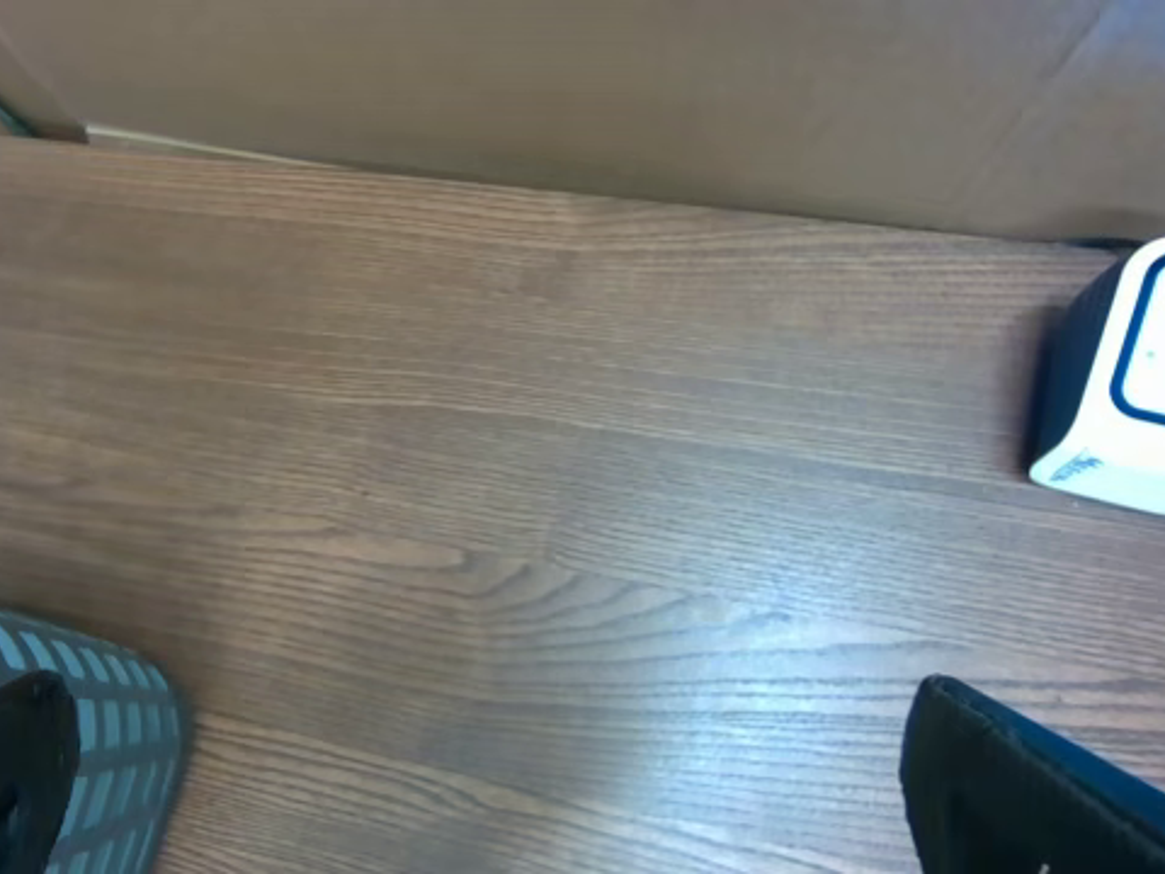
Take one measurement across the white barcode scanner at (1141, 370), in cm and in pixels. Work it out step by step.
True size ≈ 13.9 cm
Opposite edges: (1141, 248), (1141, 508)
Size in the image = 508 - 248 = 260 px
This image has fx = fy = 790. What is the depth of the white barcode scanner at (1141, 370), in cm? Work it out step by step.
Distance from the camera = focal length × true size / size in the image = 790 × 13.9 / 260 = 42.2 cm
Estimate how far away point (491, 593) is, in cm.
46.9
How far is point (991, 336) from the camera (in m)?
0.479
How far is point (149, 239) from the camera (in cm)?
57.9
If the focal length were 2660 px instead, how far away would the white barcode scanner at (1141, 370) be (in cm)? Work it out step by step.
Distance from the camera = focal length × true size / size in the image = 2660 × 13.9 / 260 = 142.2 cm
